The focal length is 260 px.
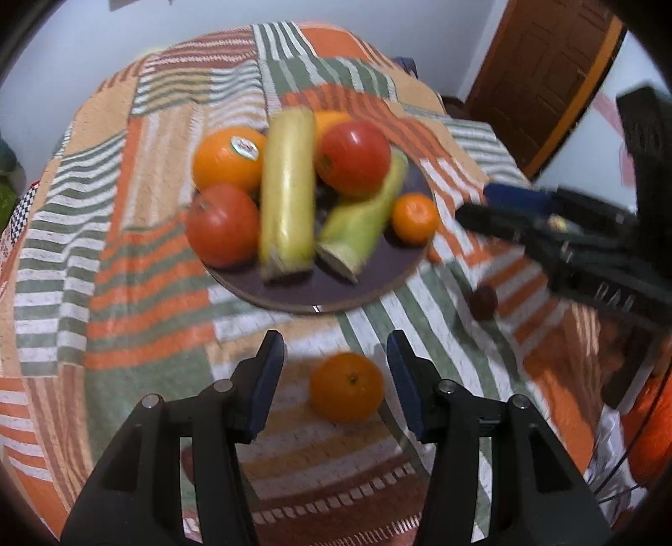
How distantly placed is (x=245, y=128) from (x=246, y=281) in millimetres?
114

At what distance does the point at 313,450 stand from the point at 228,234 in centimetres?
12.8

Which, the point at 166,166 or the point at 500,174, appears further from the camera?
the point at 500,174

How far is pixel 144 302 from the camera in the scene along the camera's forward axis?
14.9cm

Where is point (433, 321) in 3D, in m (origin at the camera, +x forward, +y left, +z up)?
(0.160, -0.063, -0.033)

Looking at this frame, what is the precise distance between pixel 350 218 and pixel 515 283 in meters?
0.153

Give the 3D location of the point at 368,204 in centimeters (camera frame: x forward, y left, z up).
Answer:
(16.1, -2.0, 4.2)

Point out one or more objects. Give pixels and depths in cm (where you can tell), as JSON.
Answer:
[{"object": "small dark fruit", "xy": [483, 300], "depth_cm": 15.8}, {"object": "bigger mandarin", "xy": [347, 387], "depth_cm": 10.8}, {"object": "small mandarin", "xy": [415, 219], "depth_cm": 16.3}, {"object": "dark plate", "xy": [294, 303], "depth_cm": 15.1}, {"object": "brown door", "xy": [546, 84]}]

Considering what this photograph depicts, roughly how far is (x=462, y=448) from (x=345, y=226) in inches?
5.12

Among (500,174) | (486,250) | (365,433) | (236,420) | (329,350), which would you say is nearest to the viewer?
(236,420)

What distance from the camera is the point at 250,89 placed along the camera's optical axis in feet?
0.871

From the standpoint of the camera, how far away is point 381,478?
10.4cm

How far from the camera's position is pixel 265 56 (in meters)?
0.312

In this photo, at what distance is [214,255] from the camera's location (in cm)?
13.8

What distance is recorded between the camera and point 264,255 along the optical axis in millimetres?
142

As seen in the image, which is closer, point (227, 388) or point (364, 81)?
point (227, 388)

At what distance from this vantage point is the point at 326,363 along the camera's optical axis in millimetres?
118

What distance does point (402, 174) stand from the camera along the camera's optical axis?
7.34 inches
